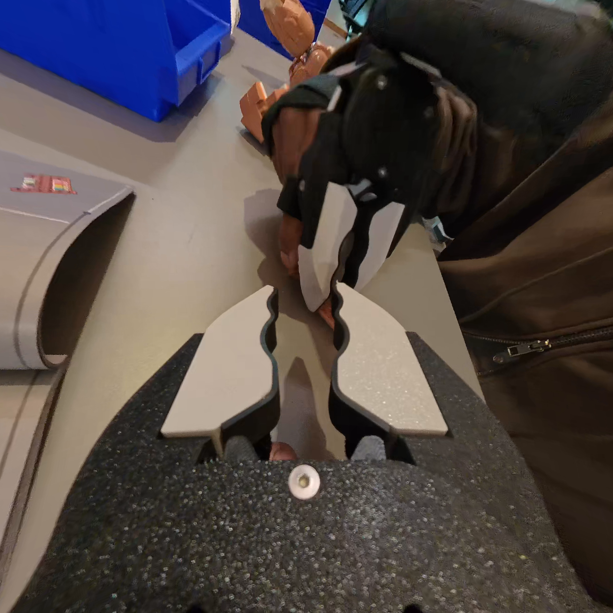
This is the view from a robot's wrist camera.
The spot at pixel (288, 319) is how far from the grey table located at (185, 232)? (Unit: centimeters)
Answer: It's about 10.4 cm.
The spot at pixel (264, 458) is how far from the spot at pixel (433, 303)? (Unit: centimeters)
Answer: It's about 24.6 cm.
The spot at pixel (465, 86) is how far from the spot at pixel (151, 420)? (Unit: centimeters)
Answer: It's about 16.0 cm.
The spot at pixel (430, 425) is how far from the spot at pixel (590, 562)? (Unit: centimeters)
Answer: It's about 23.5 cm.
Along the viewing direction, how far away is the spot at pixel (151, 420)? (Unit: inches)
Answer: 2.6 in from the camera.
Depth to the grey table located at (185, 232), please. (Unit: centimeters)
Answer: Estimated at 19.9 cm.
